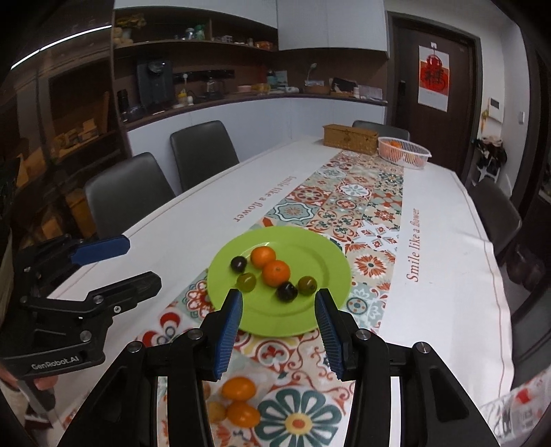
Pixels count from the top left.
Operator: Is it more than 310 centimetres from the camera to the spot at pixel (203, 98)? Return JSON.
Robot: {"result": false}
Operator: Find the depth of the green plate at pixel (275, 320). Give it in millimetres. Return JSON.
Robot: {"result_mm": 258}
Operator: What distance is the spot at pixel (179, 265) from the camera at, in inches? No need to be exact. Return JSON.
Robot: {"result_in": 14}
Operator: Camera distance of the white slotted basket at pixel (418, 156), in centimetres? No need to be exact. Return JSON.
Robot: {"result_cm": 71}
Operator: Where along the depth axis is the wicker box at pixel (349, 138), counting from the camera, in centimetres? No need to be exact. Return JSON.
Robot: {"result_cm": 86}
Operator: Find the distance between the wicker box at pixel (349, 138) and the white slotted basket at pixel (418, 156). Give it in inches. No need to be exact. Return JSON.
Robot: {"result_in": 13}
